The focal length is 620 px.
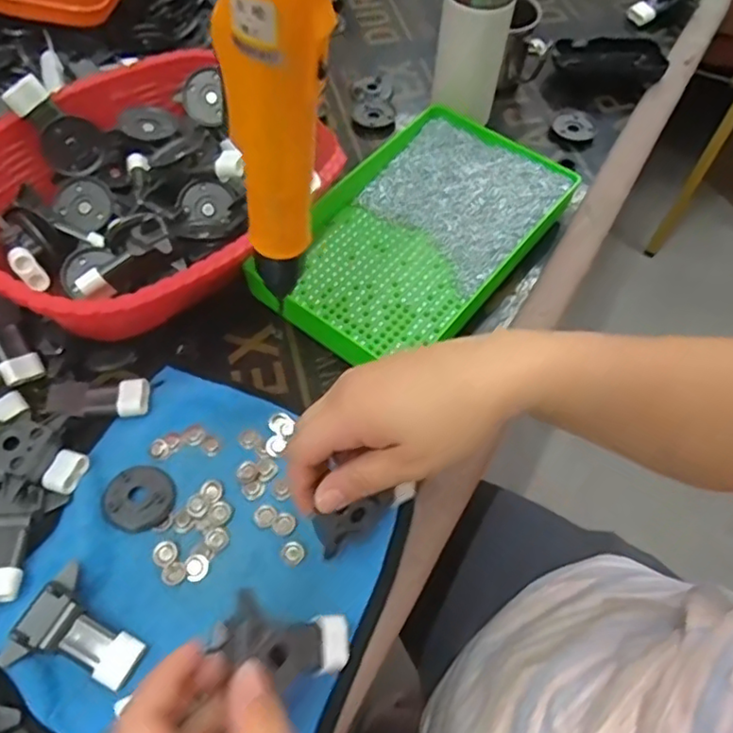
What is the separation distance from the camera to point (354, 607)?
0.338 meters

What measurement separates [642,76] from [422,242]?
33.6 centimetres

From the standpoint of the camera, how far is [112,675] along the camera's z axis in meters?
0.325

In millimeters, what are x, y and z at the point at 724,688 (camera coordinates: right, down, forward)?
(138, 124, 238)

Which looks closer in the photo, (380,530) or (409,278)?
(380,530)

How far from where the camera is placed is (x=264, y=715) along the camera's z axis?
24.3 cm

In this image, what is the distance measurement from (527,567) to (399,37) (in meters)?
0.565

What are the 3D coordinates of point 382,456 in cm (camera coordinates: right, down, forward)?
(0.8, 4.4, 30.0)

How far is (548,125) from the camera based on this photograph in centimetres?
58.4

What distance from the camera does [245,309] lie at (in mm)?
468

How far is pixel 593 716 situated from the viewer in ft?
0.996

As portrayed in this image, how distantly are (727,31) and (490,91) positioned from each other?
3.090 ft

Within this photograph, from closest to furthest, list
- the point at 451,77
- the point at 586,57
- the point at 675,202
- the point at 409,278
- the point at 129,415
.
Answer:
the point at 129,415 < the point at 409,278 < the point at 451,77 < the point at 586,57 < the point at 675,202

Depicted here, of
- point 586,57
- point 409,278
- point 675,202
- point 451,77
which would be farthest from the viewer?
point 675,202

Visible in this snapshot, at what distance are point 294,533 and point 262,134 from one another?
0.228m

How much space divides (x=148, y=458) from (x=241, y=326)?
11.8cm

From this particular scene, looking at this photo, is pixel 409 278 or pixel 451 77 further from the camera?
pixel 451 77

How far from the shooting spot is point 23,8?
1.724ft

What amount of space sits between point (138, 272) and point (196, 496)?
0.151m

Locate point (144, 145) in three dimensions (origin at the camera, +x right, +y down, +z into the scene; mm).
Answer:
(-165, -163, 458)

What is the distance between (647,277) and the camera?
1.637m

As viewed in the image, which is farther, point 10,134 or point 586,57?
point 586,57

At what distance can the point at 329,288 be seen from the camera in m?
0.464
